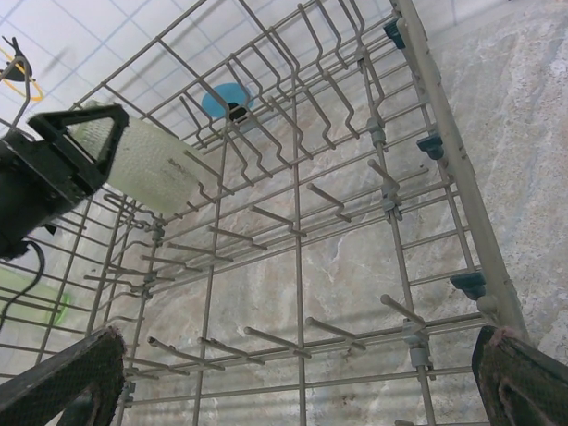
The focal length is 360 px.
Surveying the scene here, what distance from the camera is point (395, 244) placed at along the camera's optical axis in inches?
11.60

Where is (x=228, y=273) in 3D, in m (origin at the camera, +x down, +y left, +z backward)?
(0.068, 0.064, -0.412)

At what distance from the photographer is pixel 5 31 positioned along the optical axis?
47.6cm

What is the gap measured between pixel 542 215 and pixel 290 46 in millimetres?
339

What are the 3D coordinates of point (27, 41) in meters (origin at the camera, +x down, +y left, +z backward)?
(-0.230, 0.343, -0.486)

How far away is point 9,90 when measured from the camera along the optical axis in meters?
0.56

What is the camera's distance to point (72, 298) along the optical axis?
60.8cm

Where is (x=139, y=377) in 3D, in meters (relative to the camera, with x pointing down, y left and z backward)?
(0.180, 0.158, -0.392)

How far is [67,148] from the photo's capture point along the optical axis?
266mm

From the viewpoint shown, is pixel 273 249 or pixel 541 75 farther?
pixel 273 249

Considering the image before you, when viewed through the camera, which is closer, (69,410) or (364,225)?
(69,410)

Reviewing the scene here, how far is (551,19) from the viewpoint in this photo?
0.32 metres

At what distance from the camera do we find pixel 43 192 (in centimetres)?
26.9

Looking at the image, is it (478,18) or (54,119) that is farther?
(478,18)

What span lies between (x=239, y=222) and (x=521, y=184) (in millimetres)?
292

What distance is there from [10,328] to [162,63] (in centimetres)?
59.6

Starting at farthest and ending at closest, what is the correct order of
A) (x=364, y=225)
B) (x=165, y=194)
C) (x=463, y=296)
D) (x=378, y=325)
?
(x=165, y=194) > (x=364, y=225) > (x=378, y=325) > (x=463, y=296)

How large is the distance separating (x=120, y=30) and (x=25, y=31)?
0.428 ft

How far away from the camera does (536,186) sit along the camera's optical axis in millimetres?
262

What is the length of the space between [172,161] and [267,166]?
131 mm

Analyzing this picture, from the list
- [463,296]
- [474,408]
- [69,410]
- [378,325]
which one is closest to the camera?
[69,410]

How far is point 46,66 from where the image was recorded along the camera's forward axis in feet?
1.70

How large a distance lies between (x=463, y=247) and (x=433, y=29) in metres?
0.28
